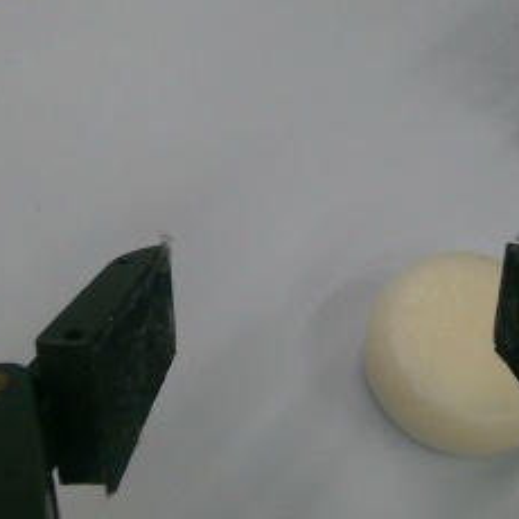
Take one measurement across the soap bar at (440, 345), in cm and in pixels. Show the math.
True span ≈ 6.2 cm
Edges: (416, 265), (473, 455)
Span in the image = sqrt((473 - 416)^2 + (455 - 265)^2) = 198 px
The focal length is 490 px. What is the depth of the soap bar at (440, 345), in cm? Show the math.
Distance = focal length * true span / span in the image = 490 * 6.2 / 198 = 15.3 cm
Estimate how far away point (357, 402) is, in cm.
17.7
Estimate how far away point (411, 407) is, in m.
0.15
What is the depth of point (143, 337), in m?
0.08
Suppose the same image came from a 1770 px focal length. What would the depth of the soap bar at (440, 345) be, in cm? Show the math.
Distance = focal length * true span / span in the image = 1770 * 6.2 / 198 = 55.4 cm
